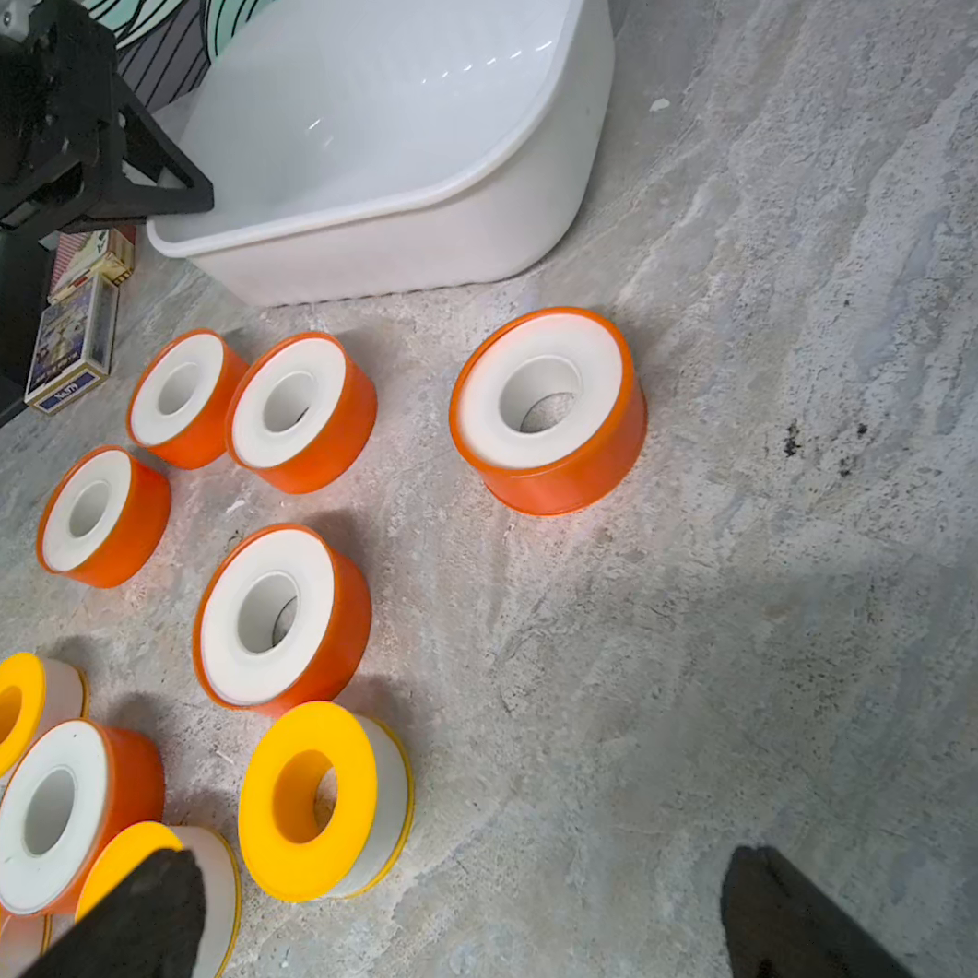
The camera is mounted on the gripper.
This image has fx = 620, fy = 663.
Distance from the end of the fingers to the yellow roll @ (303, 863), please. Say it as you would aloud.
twelve centimetres
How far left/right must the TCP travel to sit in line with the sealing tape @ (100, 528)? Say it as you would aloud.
left by seventeen centimetres
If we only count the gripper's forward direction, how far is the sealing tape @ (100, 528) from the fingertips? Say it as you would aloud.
twenty-one centimetres
